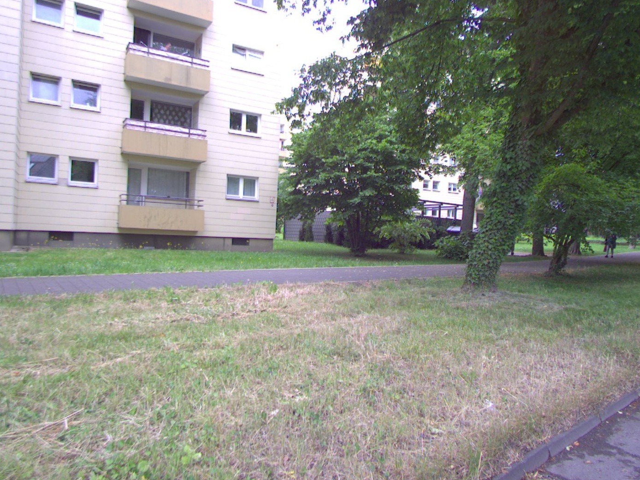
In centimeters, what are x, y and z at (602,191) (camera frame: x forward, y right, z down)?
(1107, 666, -111)

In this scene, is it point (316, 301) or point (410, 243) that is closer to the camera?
point (316, 301)

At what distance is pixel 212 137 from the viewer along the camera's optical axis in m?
18.4

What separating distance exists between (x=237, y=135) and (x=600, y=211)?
44.0 ft

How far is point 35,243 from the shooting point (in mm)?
15435

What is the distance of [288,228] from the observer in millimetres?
30357

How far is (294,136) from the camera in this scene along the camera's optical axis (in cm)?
1830

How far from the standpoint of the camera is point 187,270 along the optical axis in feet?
35.7

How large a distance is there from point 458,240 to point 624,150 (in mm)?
6860

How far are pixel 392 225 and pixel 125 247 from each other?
12549 millimetres

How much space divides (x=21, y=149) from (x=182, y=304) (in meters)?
12.4

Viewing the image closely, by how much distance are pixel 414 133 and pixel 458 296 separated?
14.1 feet

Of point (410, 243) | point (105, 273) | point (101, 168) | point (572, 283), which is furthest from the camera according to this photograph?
point (410, 243)

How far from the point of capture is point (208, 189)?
18426mm

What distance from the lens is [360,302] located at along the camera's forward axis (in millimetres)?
6957

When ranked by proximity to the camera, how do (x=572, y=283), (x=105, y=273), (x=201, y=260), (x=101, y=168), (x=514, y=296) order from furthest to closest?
(x=101, y=168) > (x=201, y=260) > (x=572, y=283) > (x=105, y=273) > (x=514, y=296)

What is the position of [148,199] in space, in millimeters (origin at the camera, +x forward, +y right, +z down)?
(18027, -6853, -1546)

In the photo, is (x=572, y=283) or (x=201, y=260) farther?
(x=201, y=260)

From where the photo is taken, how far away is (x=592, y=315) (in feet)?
23.3

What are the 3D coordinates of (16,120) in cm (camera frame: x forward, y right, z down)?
(1386, -941, -356)

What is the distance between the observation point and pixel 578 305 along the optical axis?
7727 mm

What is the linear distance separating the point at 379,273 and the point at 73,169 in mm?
13580
